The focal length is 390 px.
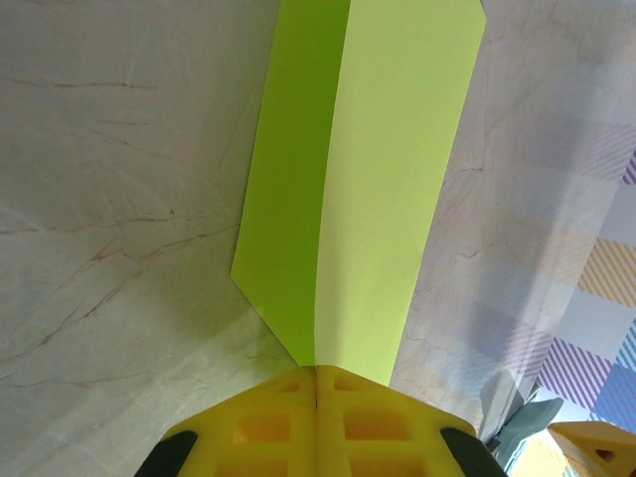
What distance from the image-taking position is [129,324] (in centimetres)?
8.6

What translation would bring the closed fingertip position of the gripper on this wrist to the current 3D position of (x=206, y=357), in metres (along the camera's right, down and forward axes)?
(-0.029, -0.004, 0.012)

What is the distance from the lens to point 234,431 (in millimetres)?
67

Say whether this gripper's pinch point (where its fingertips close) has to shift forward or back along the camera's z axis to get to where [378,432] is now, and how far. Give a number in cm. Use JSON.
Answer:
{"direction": "back", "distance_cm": 2.0}

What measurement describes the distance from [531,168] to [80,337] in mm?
254

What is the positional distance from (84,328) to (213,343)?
0.111ft

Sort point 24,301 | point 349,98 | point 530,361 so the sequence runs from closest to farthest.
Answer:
1. point 24,301
2. point 349,98
3. point 530,361

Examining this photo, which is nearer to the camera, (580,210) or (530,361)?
(580,210)

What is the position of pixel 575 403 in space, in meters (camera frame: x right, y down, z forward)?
(0.424, 0.264, 0.620)

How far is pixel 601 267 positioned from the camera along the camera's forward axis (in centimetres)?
60.6

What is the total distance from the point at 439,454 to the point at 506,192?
0.661ft

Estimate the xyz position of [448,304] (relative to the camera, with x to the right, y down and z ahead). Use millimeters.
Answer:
(77, 37, 220)

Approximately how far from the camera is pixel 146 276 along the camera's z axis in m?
0.085

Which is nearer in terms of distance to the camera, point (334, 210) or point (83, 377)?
point (83, 377)

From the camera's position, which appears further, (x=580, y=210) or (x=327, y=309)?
(x=580, y=210)

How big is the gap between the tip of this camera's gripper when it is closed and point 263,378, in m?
0.038

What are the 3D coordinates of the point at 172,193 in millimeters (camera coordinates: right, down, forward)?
(-30, -10, 82)

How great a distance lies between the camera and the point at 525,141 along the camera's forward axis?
0.219 metres

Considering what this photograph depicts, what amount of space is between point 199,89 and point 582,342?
73.2cm

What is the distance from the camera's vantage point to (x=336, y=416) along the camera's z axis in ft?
0.222

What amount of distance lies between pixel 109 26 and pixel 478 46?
0.128 m

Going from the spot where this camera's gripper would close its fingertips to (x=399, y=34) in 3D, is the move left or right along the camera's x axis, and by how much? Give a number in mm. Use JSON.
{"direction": "right", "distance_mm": 23}

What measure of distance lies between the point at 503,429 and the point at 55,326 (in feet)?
1.940

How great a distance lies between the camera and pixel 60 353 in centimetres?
7.7

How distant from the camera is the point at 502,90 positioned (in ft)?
0.582

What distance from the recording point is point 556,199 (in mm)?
315

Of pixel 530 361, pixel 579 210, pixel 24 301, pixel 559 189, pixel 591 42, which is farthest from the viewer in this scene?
pixel 530 361
